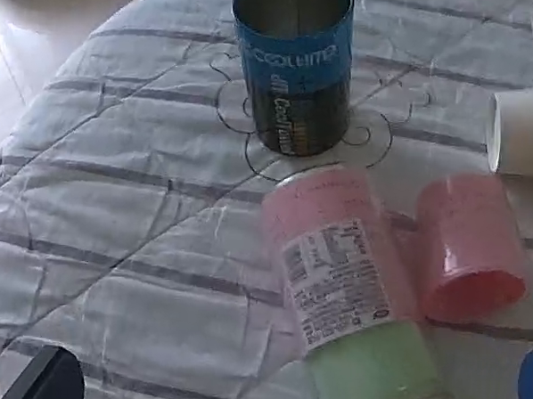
### To put a marker next to the blue steel cup @ <291, 12> on the side nearest the pink cup @ <470, 246>, should it go on the left or right of the blue steel cup @ <291, 12> in the photo?
right

### Would the blue steel cup @ <291, 12> have a smaller row number than the pink cup @ <470, 246> in an image array where row 0 is the top?
yes

### A point further along the ray from the pink cup @ <470, 246> past the blue steel cup @ <291, 12> lies on which side of the blue steel cup @ <291, 12>, left or right?
left

